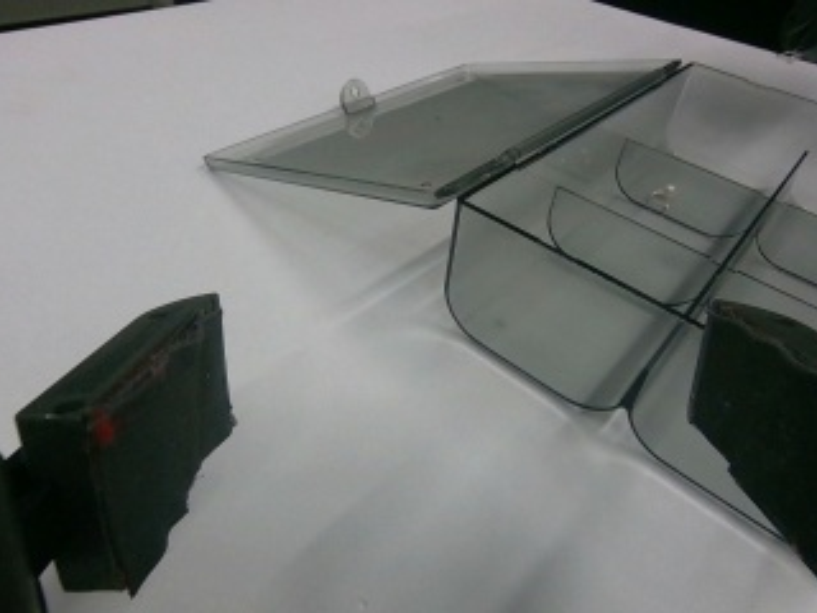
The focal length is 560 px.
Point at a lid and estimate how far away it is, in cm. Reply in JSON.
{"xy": [414, 144], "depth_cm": 25.9}
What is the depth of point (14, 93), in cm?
26.4
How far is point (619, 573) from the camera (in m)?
0.12
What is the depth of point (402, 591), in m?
0.12
